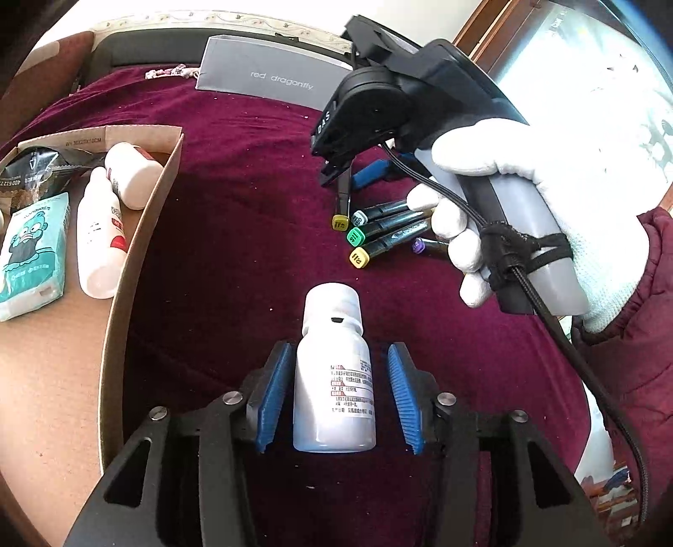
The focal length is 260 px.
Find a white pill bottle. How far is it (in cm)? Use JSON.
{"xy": [332, 377], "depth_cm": 9.2}
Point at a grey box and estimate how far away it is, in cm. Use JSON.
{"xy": [232, 75], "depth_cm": 28.0}
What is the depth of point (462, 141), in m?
0.090
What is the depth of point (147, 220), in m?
0.100
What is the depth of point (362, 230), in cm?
19.0
